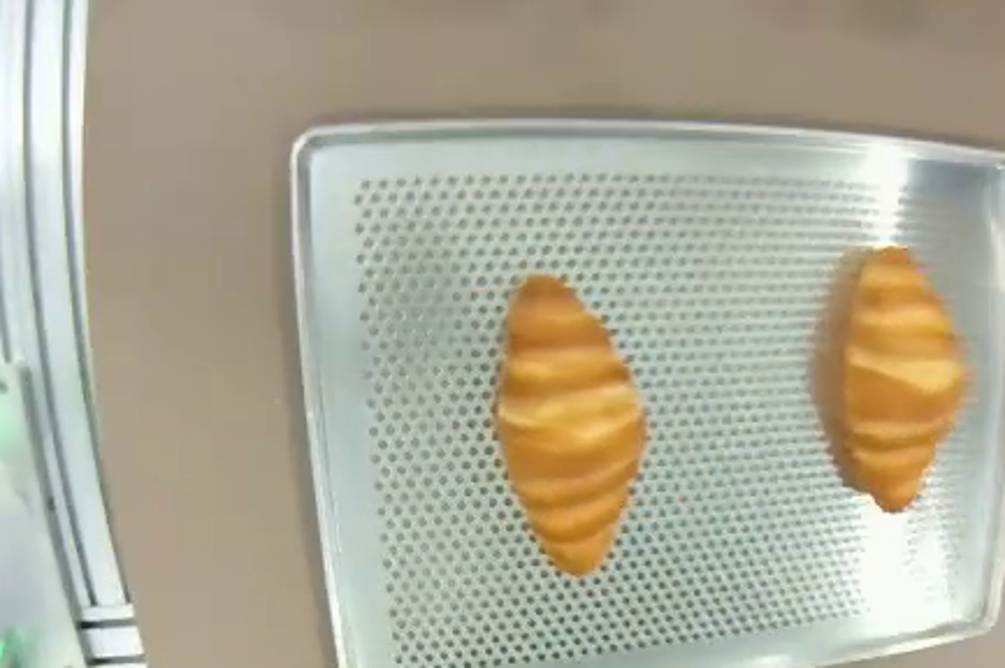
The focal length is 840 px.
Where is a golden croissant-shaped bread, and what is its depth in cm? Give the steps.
Pixel: (569, 416)
Edge pixels: (570, 288), (570, 571)
Size in the image = 571 - 288 = 283 px
Real size ≈ 13.7 cm
Distance from the camera = focal length · real size / size in the image = 840 · 13.7 / 283 = 40.7 cm
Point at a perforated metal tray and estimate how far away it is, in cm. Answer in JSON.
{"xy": [699, 233], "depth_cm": 41.2}
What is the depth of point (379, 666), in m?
0.428
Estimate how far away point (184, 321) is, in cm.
36.2
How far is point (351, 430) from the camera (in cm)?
39.4
